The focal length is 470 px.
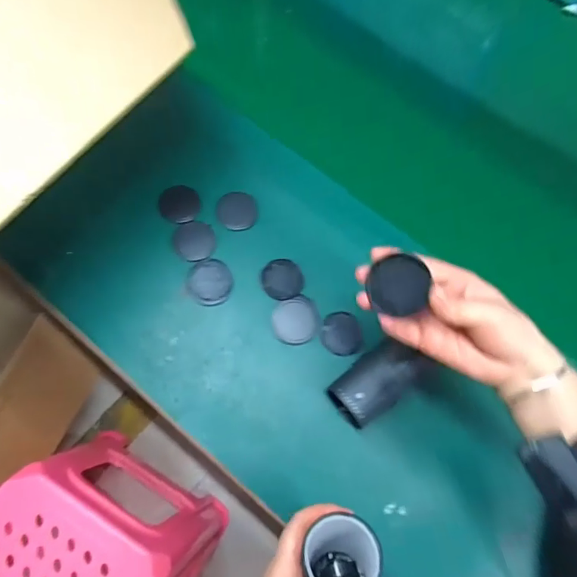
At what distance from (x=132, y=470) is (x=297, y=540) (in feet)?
2.60

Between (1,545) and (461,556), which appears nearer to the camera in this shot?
(461,556)

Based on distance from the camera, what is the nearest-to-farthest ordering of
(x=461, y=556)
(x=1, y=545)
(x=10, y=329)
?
(x=461, y=556) → (x=1, y=545) → (x=10, y=329)

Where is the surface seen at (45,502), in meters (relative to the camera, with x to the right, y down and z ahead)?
(-0.368, 0.323, 0.712)

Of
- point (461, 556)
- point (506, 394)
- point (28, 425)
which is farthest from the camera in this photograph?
point (28, 425)

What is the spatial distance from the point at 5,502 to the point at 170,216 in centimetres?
51.3

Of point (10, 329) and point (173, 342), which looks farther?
point (10, 329)

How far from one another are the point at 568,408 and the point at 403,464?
0.685 ft

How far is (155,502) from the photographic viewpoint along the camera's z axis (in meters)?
1.20

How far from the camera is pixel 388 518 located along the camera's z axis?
1.621ft

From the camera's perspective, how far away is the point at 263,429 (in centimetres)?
51.2

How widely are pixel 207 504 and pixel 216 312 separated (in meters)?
0.73

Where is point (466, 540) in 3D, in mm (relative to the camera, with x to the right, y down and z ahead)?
(183, 259, 492)

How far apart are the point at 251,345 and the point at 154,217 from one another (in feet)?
0.68

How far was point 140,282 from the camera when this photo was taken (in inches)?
22.16

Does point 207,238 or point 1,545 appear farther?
point 1,545

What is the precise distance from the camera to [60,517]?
28.00 inches

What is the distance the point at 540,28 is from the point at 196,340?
85.0cm

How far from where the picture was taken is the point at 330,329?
539mm

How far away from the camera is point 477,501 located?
499mm

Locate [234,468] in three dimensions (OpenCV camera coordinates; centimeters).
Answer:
(-5.8, 19.1, 50.4)

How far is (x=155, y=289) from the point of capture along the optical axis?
0.56 meters

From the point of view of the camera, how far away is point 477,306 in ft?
1.21
